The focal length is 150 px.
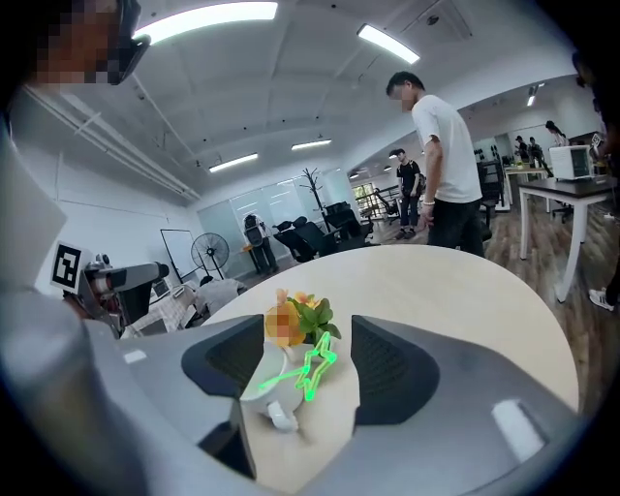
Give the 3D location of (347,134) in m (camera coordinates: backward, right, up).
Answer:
(-4.229, 1.279, 3.816)

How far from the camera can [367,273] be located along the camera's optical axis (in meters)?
0.53

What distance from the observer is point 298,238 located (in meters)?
2.27

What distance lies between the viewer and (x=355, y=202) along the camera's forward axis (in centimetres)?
532.6

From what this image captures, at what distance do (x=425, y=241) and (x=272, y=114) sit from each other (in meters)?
4.29

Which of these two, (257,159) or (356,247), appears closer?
(356,247)

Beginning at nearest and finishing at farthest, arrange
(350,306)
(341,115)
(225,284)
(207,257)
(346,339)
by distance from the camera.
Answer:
(346,339) < (350,306) < (225,284) < (207,257) < (341,115)

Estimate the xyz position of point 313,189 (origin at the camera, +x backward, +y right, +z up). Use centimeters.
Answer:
(-229.3, 5.7, 91.5)

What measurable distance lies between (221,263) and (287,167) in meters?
3.58

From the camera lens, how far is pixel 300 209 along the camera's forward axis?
4781 mm

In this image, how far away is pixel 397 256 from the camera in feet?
1.80

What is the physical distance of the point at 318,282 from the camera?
1.940 ft

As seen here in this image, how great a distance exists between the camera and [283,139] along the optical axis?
12.733 ft

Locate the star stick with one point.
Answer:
(316, 370)

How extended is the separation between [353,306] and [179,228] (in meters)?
4.22

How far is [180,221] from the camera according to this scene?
10.037 ft

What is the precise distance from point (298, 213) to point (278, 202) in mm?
747

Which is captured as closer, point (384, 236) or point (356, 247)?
point (356, 247)
